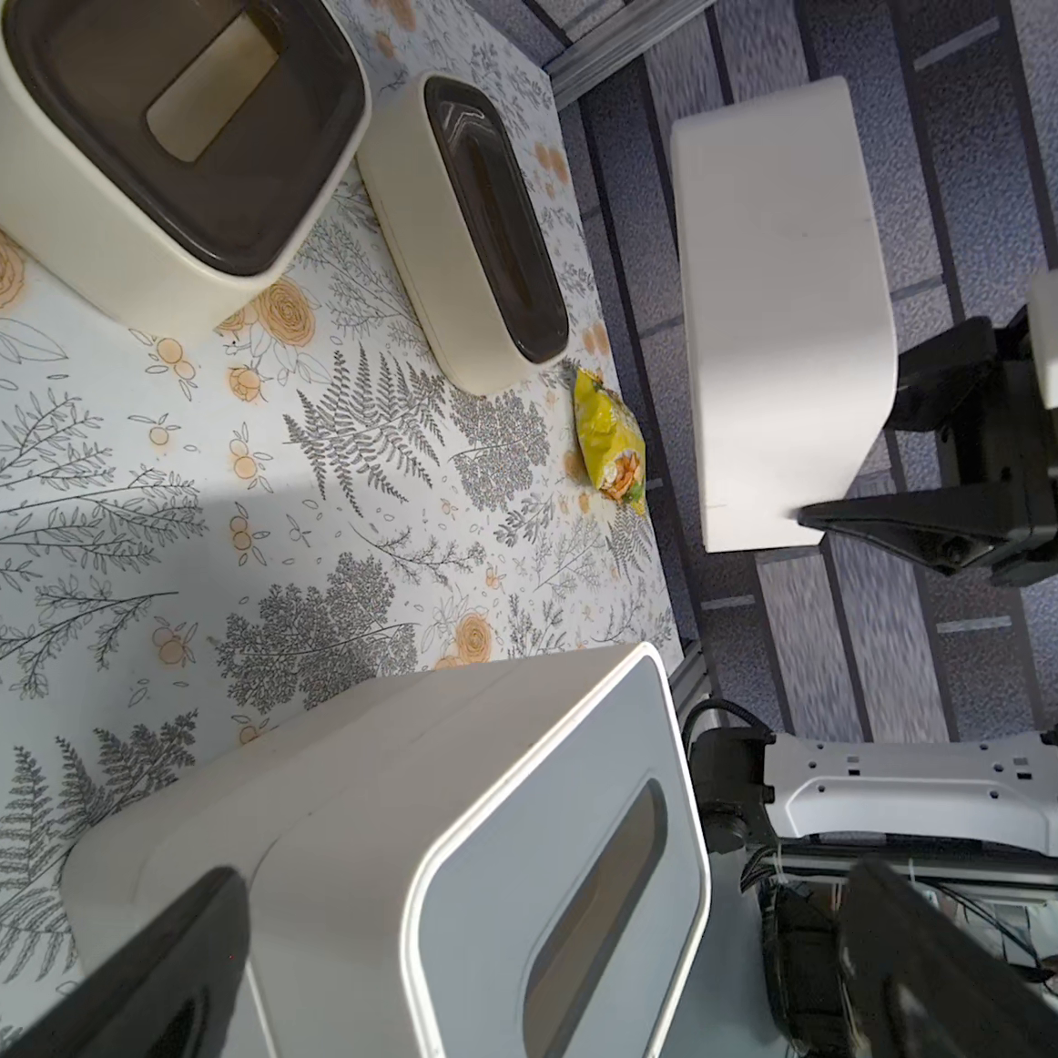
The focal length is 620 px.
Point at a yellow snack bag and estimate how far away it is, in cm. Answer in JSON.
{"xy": [611, 442], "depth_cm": 61.9}
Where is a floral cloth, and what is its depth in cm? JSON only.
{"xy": [34, 544], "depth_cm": 23.8}
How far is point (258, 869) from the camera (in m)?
0.17
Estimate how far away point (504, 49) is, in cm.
66.4
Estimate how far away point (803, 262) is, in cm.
19.9
